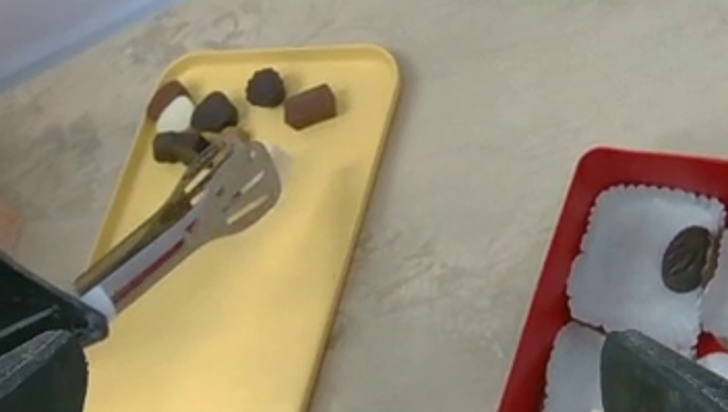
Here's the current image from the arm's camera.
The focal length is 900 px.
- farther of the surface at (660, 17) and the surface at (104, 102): surface at (104, 102)
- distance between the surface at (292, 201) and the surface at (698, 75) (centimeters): 26.8
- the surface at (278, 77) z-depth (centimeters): 65.1
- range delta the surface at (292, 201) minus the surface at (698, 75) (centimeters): 9.5
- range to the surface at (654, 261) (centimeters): 47.0
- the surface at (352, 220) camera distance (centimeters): 58.4
